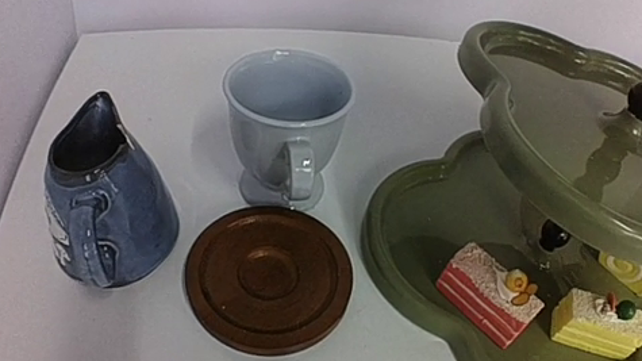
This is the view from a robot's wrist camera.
Tell me which is wider in reality: the yellow cake at (x=585, y=323) or the brown saucer at (x=268, y=269). Return JSON.
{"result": "brown saucer"}
Going from the pink cake at (x=472, y=279) to the brown saucer at (x=268, y=269), what are the camera-frame left/right, up/down and forward/back distances? Give it in centimetres. Count right and up and forward as positive. Return JSON.
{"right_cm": -13.2, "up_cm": 0.5, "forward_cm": 0.4}
To land on the pink cake at (x=472, y=279), should the dark-blue cup move up or down on screen? Return JSON.
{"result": "down"}
Which way must the yellow cake at (x=585, y=323) move to reach the dark-blue cup, left or right? Return JSON.
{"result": "left"}
In the image, should the dark-blue cup move up or down to reach the yellow cake at (x=585, y=323)? Return JSON.
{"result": "down"}
